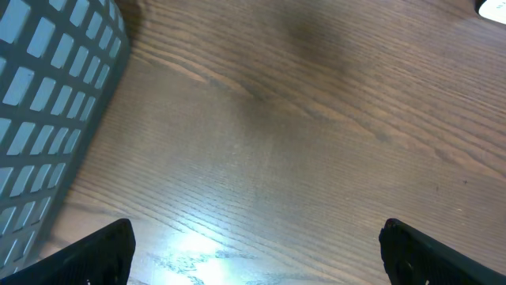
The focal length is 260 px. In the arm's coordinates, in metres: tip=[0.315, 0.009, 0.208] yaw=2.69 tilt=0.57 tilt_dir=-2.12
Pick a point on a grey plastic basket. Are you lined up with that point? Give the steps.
Grey plastic basket: pixel (66, 48)
Where the gripper would land: (242, 189)
Gap right in the picture ≈ -0.142 m
Gap up in the picture ≈ 0.116 m
Picture right, in the arm's axes = (cos(yaw), sin(yaw)) = (cos(2.69), sin(2.69)) = (-0.900, 0.436)
Picture up, in the arm's axes = (-sin(yaw), cos(yaw)) = (-0.436, -0.900)
Move = gap right × picture right + gap up × picture up = -0.142 × (-0.900, 0.436) + 0.116 × (-0.436, -0.900) = (0.077, -0.166) m
Target = tip + move = (0.315, 0.009) + (0.077, -0.166) = (0.392, -0.157) m
Length of the move = √(0.077² + (-0.166)²) = 0.183 m
Lined up (within 0.02 m)? 0.183 ≥ 0.02, so no
